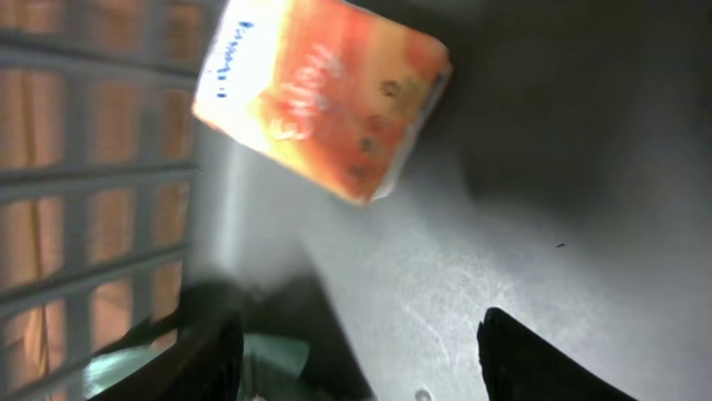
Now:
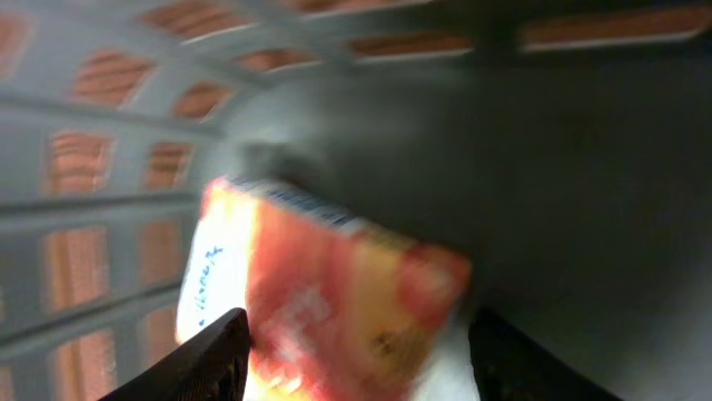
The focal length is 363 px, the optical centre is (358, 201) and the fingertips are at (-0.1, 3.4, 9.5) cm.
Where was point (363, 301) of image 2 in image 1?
[376, 59]
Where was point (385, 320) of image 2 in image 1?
[393, 73]
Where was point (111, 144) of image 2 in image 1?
out of view
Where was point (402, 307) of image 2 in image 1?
[407, 64]
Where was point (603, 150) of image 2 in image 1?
out of view
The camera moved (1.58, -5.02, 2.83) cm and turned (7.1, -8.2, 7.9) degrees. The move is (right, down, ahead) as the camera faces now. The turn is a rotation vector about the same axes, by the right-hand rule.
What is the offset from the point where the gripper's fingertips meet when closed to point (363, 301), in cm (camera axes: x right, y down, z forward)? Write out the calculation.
In image 1: (376, 59)
Lens distortion: small
Without the rotation = (376, 59) rotated by (-7.1, 8.2, -7.9) degrees = (411, 103)
Shift in y = 103 − 301 = -198 px
Pixels from centre = 103 − 201 = -98 px
Depth = (focal length × move down − pixels from centre × move ahead) ÷ shift = (363 × (-5.02) − (-98) × 2.83) ÷ (-198) = (-1822.26 − (-277.34)) ÷ (-198) = -1544.92 ÷ (-198) = 7.8 cm
Right of the camera = (x − centre x) × depth ÷ focal length = (363 − 358) × 7.8 ÷ 363 = 0.1 cm
Down from the camera = (y − centre y) × depth ÷ focal length = (301 − 201) × 7.8 ÷ 363 = 2.1 cm
Offset = (right, down, depth) − fingertips = (0.1, 2.1, 7.8) − (-0.1, 3.4, 9.5) = (0.2, -1.3, -1.7) cm
Is that point where the fingertips would close? no
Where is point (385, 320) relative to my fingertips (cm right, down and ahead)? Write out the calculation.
In image 1: (393, 73)
Lens distortion: small
Without the rotation = (393, 73) rotated by (-7.1, 8.2, -7.9) degrees = (429, 113)
Shift in y = 113 − 320 = -207 px
Pixels from centre = 113 − 201 = -88 px
Depth = (focal length × move down − pixels from centre × move ahead) ÷ shift = (363 × (-5.02) − (-88) × 2.83) ÷ (-207) = (-1822.26 − (-249.04)) ÷ (-207) = -1573.22 ÷ (-207) = 7.6 cm
Right of the camera = (x − centre x) × depth ÷ focal length = (385 − 358) × 7.6 ÷ 363 = 0.6 cm
Down from the camera = (y − centre y) × depth ÷ focal length = (320 − 201) × 7.6 ÷ 363 = 2.5 cm
Offset = (right, down, depth) − fingertips = (0.6, 2.5, 7.6) − (-0.1, 3.4, 9.5) = (0.7, -0.9, -1.9) cm
Is that point where the fingertips would close? maybe
